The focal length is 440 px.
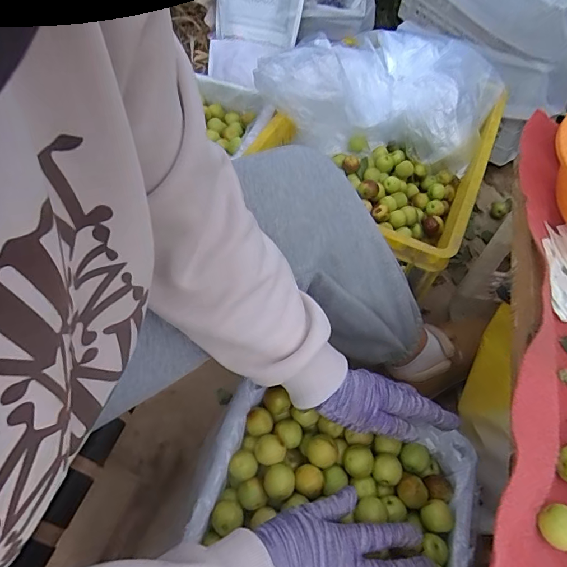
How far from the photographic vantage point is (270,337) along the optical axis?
0.42 meters

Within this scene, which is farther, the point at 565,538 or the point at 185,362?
the point at 185,362

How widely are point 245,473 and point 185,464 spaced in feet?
0.81

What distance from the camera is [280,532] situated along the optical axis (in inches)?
15.10

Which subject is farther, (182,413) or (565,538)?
(182,413)

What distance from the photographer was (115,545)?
613mm

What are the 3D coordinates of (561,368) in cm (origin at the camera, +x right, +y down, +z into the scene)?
(27.9, 8.6, 43.8)

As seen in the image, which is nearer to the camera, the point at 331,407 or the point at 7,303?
the point at 7,303

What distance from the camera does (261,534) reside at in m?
0.38

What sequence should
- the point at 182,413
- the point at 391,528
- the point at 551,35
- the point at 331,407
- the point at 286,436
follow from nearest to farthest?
the point at 391,528
the point at 331,407
the point at 286,436
the point at 182,413
the point at 551,35

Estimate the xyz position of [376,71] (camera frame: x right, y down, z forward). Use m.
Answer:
(0.181, -0.412, 0.850)

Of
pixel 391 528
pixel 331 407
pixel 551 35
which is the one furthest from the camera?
pixel 551 35

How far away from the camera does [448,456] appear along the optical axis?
20.17 inches

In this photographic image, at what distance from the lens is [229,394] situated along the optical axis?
770mm

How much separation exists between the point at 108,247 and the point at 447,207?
69.7cm

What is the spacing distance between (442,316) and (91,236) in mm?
798

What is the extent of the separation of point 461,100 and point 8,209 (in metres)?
0.81

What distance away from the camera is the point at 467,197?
0.70 metres

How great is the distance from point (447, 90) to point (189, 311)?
0.66m

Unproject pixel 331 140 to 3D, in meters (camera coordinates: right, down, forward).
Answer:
(0.091, -0.271, 0.828)

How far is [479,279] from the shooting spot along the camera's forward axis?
821 mm

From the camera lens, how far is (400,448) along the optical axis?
0.52 m

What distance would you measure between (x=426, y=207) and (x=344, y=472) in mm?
519
